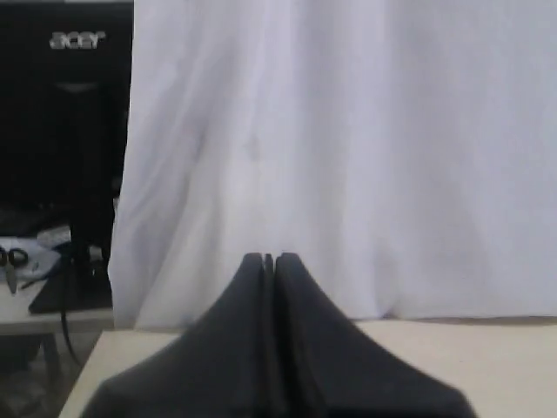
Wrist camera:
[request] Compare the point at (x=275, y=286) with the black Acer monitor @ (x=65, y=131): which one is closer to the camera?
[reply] point at (x=275, y=286)
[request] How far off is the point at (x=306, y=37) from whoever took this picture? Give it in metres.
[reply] 0.621
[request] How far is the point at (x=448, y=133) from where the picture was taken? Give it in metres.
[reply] 0.671
